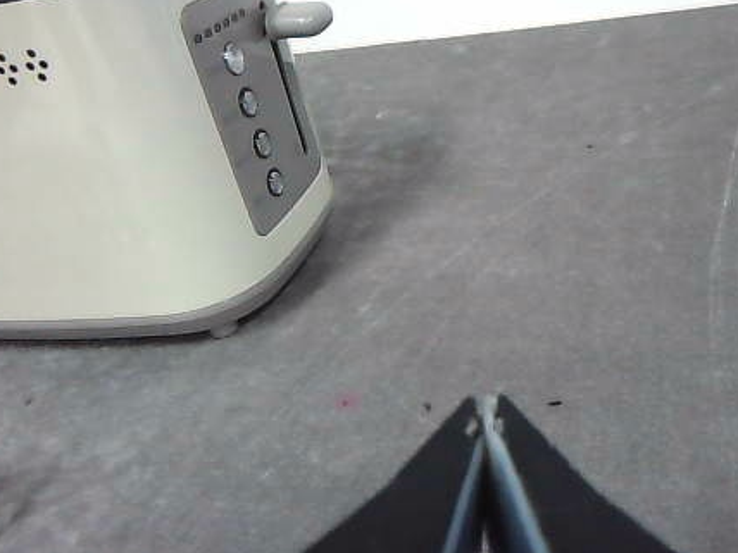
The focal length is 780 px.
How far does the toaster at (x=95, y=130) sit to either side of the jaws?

The arm's lateral step to align the jaws with the toaster at (x=95, y=130) is 15.9 centimetres to the left.

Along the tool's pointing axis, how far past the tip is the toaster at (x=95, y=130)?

Only counting the approach direction, the toaster at (x=95, y=130) is forward of the fingertip plane by 21.1 centimetres.

